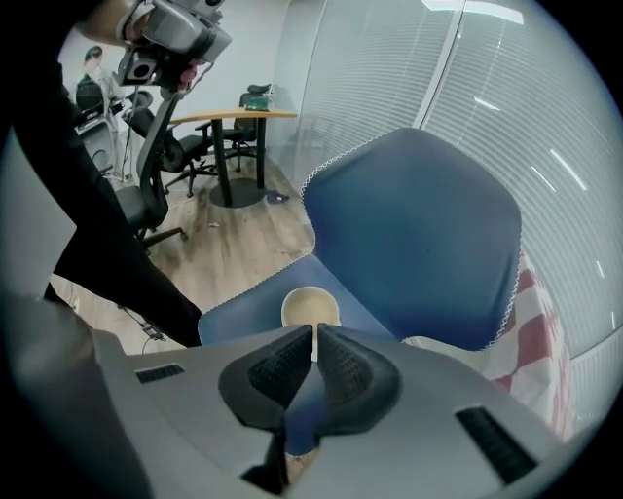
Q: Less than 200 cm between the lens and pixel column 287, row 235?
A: Yes
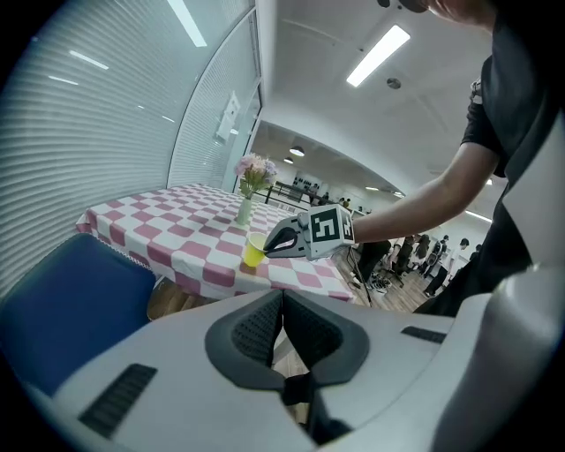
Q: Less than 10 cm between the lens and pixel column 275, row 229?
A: No
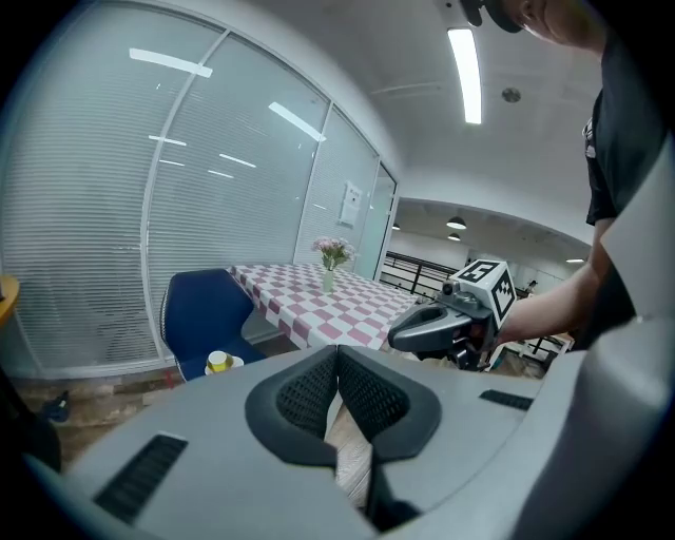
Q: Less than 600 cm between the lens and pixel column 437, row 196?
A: Yes
